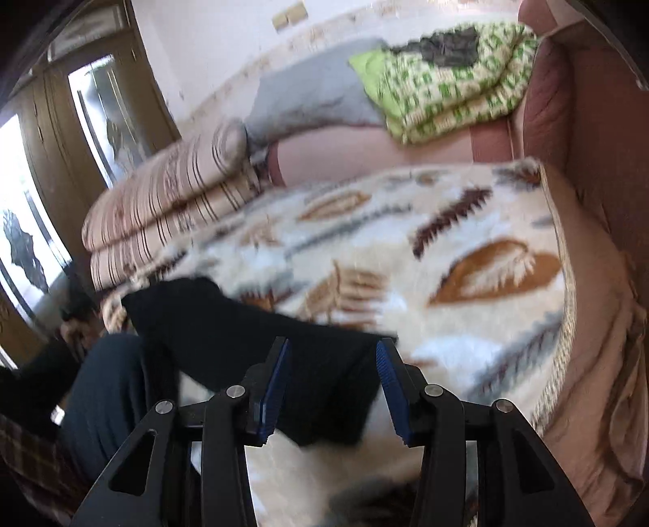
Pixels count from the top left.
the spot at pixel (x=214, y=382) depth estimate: 23.5 cm
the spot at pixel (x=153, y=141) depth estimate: 108.8 cm
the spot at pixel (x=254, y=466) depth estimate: 16.1 cm
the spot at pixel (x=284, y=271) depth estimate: 38.3 cm
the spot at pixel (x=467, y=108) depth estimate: 39.1 cm
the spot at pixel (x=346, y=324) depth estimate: 25.3 cm
